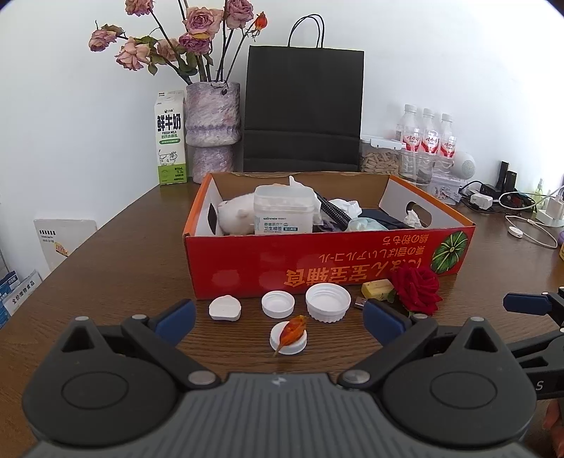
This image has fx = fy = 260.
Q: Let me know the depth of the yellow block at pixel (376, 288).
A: About 252 millimetres
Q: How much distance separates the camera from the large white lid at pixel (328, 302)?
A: About 229 millimetres
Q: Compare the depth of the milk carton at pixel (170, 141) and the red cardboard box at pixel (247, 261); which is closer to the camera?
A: The red cardboard box
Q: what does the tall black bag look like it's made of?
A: it looks like it's made of paper.
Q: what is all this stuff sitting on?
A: a dark brown wood-look table
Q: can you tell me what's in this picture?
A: a red box full of odds and ends sits on a table with white caps and a few small items in front, a vase of flowers, a black bag and water bottles behind, and black gripper parts in the foreground.
